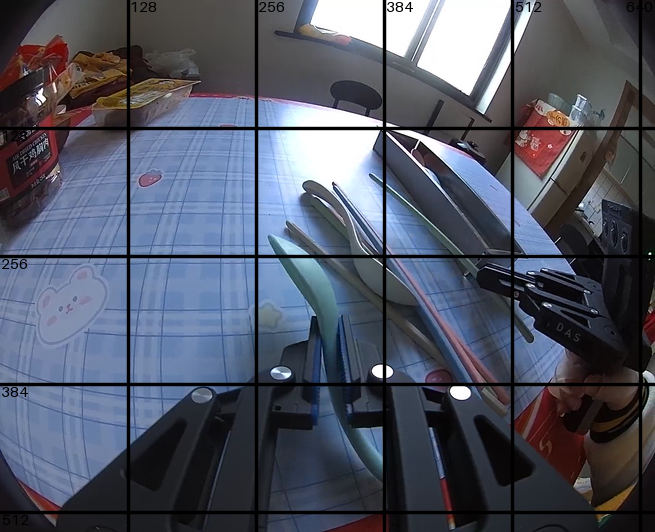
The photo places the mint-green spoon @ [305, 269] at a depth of 11.3 cm.
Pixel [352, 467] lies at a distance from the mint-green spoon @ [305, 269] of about 10.3 cm.
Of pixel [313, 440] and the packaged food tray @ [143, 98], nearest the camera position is pixel [313, 440].
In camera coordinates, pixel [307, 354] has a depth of 9.0 cm.
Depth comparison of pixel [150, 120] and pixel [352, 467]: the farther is pixel [150, 120].
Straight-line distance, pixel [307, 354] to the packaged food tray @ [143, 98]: 39.9 cm.
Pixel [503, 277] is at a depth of 16.9 cm.
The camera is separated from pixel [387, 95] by 115.7 cm.
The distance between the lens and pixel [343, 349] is 9.4 cm.
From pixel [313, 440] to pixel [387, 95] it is 150.6 cm.
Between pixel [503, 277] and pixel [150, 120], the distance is 46.5 cm.
